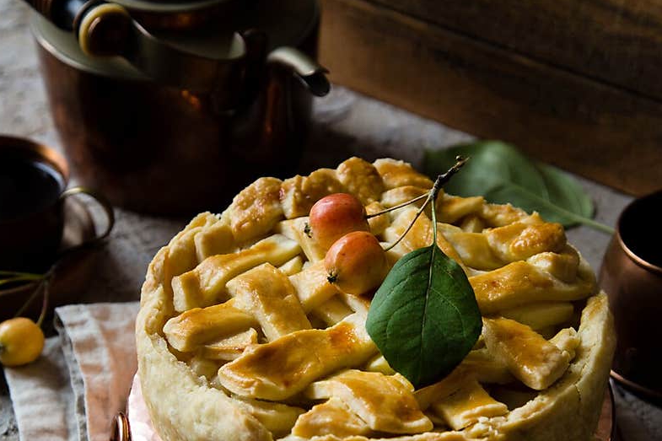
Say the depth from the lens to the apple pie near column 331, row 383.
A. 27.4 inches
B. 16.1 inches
A

